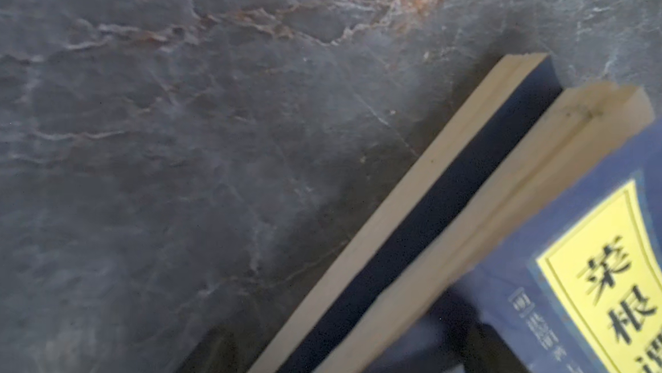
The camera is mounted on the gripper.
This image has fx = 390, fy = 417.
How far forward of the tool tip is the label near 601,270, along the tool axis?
0.5 in
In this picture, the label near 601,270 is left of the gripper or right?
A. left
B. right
B. right
